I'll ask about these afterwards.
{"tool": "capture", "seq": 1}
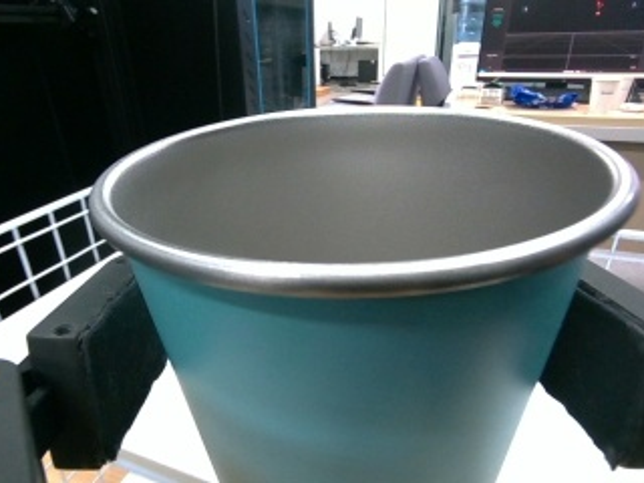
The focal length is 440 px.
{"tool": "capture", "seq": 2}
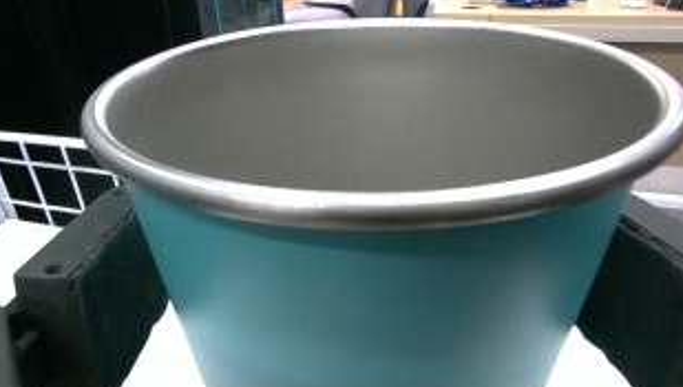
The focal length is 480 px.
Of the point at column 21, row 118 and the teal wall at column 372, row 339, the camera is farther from the point at column 21, row 118.
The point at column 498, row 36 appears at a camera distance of 0.10 m.
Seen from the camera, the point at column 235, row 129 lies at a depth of 0.11 m.
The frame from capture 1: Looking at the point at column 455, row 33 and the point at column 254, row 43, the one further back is the point at column 455, row 33.
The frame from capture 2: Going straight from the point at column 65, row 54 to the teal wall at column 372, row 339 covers 1.40 m.
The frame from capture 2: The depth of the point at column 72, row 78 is 1.23 m.
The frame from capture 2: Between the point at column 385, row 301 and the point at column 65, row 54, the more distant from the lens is the point at column 65, row 54.
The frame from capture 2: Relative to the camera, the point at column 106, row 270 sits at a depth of 0.07 m.
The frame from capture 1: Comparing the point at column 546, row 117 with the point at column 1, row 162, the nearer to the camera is the point at column 1, row 162.
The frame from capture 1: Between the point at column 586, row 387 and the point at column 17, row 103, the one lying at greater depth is the point at column 17, row 103.
